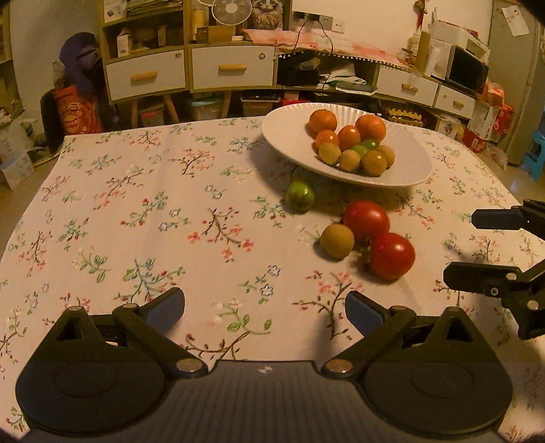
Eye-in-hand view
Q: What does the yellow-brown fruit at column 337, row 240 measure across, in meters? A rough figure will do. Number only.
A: 0.03
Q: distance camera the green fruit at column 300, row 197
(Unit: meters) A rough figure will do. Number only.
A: 0.22
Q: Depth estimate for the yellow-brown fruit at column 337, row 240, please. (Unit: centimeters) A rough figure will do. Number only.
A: 19
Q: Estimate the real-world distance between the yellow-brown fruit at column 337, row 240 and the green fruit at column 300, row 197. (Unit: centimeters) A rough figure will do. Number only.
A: 6
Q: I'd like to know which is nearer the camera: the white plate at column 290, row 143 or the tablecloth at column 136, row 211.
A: tablecloth
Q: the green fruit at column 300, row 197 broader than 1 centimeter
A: yep
